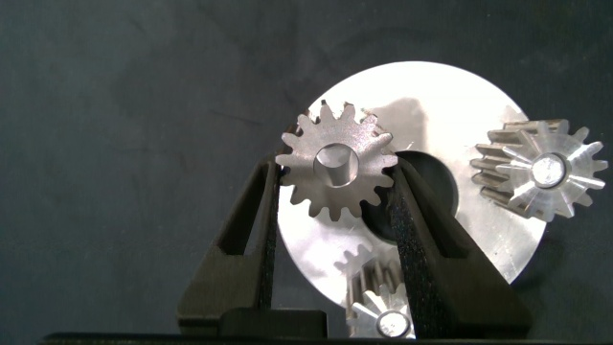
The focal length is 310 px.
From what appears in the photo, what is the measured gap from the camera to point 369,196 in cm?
10.9

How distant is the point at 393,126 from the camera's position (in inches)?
6.24

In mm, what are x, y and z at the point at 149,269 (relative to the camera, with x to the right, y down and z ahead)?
(-96, 60, 189)

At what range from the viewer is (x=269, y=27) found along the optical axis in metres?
0.166

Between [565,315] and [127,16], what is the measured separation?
0.292 m

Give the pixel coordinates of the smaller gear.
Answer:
(337, 172)

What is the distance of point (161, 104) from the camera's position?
0.177 m

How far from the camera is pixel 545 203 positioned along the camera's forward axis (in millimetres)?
128

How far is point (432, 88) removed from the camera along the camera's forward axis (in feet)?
0.503

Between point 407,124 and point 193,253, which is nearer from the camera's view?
point 407,124

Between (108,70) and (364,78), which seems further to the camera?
(108,70)

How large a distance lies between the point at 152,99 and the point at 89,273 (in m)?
0.118

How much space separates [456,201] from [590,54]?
9.7 cm

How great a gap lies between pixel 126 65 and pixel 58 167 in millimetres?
77

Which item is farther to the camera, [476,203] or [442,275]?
[476,203]

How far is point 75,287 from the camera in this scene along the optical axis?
19.7 centimetres

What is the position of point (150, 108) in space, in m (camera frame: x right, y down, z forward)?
(-0.089, -0.036, 0.177)

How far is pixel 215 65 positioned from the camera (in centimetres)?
17.1
